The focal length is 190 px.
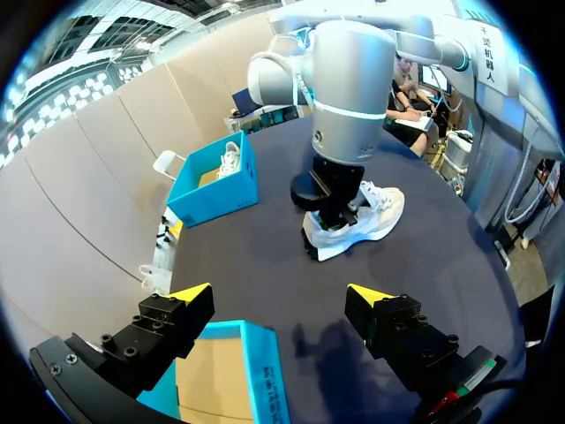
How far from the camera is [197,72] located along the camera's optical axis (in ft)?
5.87

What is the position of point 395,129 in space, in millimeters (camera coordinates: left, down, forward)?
(-866, -659, 1105)

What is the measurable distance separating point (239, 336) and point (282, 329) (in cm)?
9.3

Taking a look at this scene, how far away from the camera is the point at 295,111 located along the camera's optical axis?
1723 mm

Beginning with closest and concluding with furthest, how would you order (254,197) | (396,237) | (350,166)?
1. (350,166)
2. (396,237)
3. (254,197)

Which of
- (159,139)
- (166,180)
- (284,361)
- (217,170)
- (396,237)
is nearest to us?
(284,361)

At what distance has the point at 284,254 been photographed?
470mm

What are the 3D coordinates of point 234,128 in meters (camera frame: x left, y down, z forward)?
(0.503, -0.961, 1.838)

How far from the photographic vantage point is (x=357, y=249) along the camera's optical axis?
16.41 inches

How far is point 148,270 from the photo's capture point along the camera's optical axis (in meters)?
1.29

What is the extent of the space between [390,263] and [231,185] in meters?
0.49

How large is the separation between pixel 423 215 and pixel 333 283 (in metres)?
0.32

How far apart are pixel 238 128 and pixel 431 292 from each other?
7.017ft

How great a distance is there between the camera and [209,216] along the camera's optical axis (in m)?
0.64

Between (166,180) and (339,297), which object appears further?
(166,180)

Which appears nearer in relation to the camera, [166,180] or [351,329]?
[351,329]

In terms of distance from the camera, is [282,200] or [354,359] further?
[282,200]

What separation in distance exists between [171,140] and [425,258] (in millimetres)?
2903

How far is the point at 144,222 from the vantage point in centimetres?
170.4

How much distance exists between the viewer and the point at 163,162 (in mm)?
1609

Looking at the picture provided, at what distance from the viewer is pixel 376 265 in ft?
1.23

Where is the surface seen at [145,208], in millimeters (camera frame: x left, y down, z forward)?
(1589, -101, 1778)

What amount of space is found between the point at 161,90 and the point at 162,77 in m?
0.21
